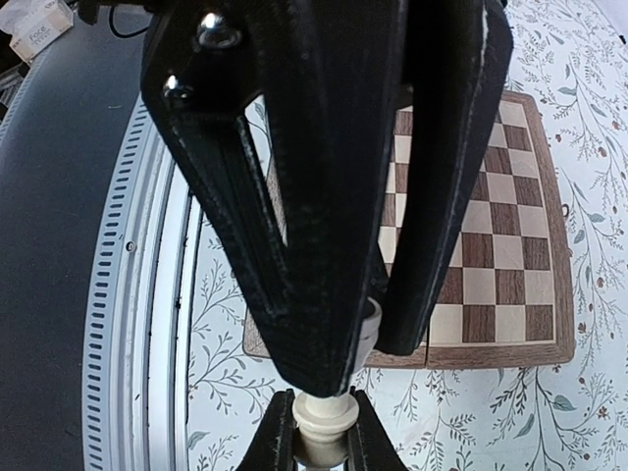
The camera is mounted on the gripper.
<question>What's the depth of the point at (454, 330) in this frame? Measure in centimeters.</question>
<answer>It's 23.9 cm away.</answer>
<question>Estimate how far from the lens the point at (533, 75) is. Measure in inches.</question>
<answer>Maybe 13.7 in.</answer>
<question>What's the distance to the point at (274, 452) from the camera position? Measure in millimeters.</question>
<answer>It's 63 mm away.</answer>
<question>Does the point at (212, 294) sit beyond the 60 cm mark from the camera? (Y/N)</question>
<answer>N</answer>
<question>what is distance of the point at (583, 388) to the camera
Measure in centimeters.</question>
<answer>The depth is 22.7 cm.</answer>
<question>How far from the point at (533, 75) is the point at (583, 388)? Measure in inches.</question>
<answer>15.1 in</answer>
